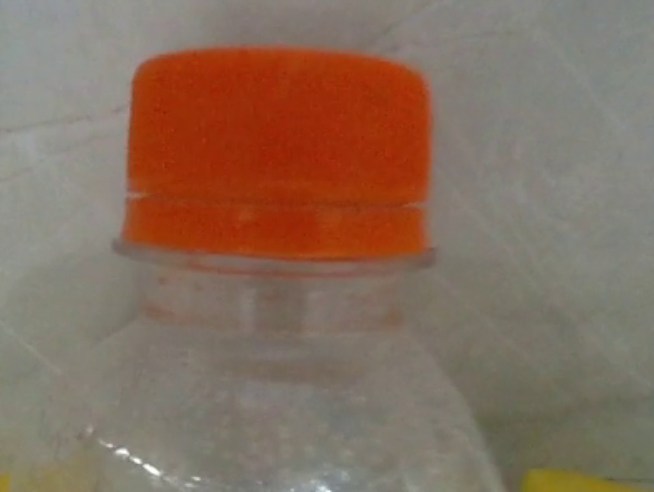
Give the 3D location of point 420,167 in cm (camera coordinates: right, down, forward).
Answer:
(1.1, -0.9, 7.9)

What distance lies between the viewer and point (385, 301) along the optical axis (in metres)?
0.09

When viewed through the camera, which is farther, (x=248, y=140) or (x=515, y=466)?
(x=515, y=466)

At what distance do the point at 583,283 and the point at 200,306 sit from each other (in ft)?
0.17

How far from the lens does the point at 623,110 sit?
0.09 metres

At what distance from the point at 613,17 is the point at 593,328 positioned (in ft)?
0.14

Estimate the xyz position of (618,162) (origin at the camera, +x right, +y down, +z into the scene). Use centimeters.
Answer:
(3.9, -1.1, 9.0)

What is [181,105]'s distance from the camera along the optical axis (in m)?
0.07

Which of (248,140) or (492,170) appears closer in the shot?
(248,140)

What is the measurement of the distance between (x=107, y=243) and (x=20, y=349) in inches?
0.80

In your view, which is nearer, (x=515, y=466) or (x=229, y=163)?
(x=229, y=163)

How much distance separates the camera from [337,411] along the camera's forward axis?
0.08 m

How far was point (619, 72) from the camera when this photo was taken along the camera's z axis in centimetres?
8.7

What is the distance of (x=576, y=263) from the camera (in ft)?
0.30

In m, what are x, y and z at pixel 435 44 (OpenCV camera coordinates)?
(0.014, -0.026, 0.084)

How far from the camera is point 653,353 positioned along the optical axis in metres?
0.10

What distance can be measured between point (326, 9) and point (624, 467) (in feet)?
0.26

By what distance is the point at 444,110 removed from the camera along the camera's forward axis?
8.6 centimetres

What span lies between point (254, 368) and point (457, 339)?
0.03m

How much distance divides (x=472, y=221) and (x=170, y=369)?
1.75 inches

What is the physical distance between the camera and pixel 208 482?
0.07 metres
